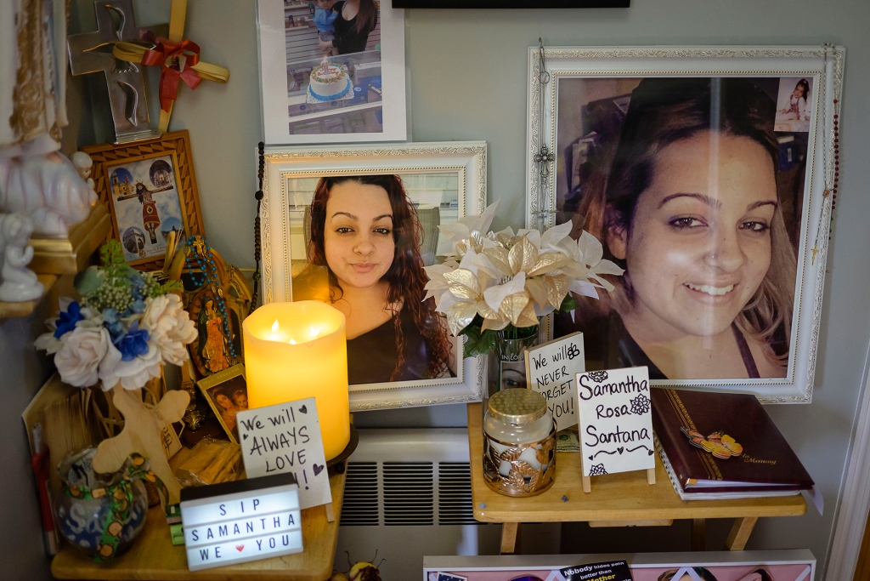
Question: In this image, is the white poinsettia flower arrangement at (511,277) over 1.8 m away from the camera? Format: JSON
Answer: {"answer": false}

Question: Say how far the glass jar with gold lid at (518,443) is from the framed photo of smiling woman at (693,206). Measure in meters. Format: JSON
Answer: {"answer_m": 0.48}

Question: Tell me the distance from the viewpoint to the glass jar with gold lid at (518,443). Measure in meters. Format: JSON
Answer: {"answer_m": 1.32}

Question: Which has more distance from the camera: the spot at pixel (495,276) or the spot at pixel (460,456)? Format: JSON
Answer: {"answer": "spot at pixel (460,456)"}

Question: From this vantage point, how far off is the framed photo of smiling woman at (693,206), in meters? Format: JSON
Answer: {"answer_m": 1.50}

